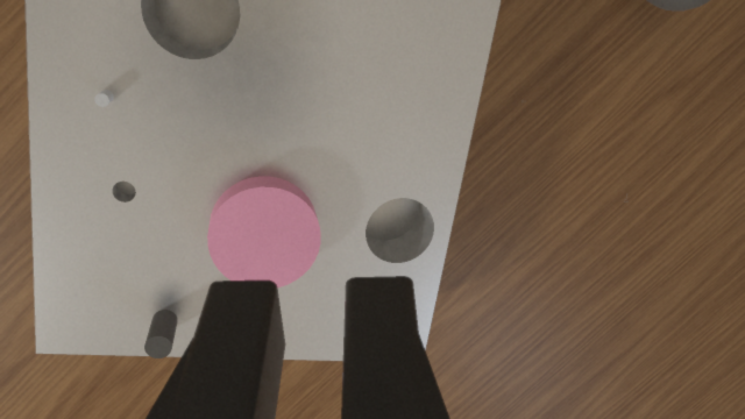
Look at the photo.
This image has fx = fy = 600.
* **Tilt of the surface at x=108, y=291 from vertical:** 90 deg
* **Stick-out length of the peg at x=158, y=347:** 2.1 cm
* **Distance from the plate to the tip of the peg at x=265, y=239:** 1.4 cm
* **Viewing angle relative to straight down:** 24 deg
